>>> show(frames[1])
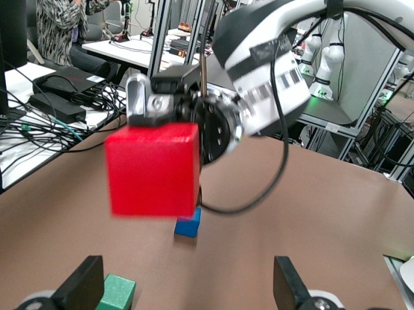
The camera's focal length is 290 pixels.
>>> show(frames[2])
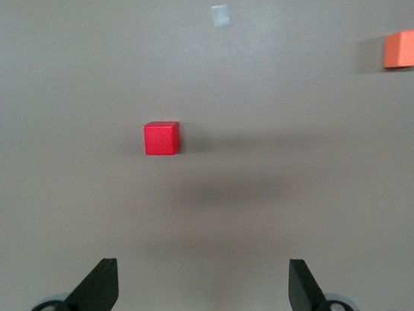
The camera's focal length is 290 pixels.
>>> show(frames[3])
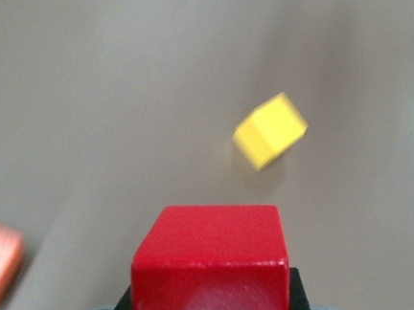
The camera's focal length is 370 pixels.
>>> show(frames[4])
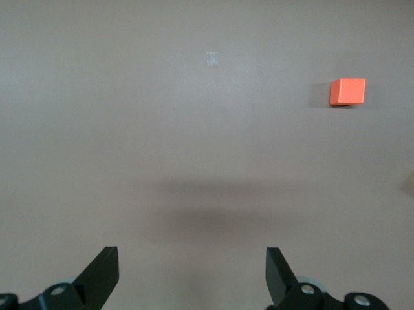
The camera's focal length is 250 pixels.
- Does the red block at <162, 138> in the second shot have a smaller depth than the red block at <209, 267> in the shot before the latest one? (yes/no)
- no
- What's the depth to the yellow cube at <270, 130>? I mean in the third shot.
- roughly 15.6 inches
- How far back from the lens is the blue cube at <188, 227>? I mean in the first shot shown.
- roughly 26.4 inches
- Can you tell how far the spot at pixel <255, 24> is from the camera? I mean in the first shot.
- roughly 13.6 inches
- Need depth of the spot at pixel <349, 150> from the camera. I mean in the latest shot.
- roughly 22.0 inches
